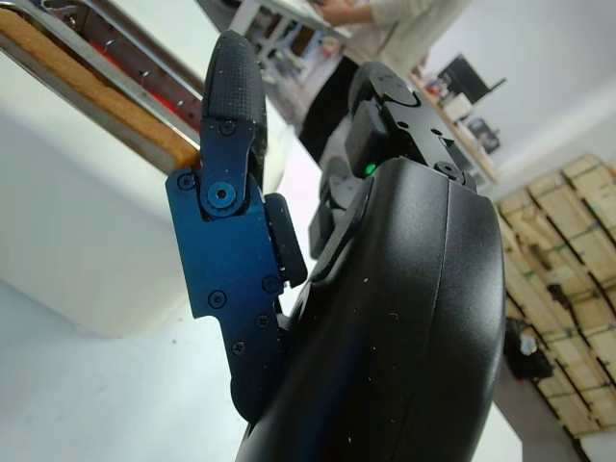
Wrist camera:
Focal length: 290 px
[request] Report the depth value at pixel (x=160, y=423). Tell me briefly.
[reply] Measured from the camera, pixel (x=160, y=423) is 0.21 metres away.
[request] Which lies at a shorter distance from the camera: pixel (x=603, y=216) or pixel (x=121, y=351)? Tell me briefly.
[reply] Between pixel (x=603, y=216) and pixel (x=121, y=351), the one more in the foreground is pixel (x=121, y=351).
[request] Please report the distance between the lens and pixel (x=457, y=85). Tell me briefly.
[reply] The range from the camera to pixel (x=457, y=85) is 3.07 metres.
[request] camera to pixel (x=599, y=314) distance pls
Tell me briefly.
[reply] Pixel (x=599, y=314) appears at a camera distance of 2.55 metres.
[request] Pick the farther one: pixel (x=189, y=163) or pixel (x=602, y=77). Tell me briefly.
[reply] Comparing how far pixel (x=189, y=163) and pixel (x=602, y=77) are from the camera, the farther is pixel (x=602, y=77).
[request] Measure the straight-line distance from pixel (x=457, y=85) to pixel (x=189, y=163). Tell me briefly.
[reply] Straight-line distance, pixel (x=457, y=85) to pixel (x=189, y=163): 3.71 metres.
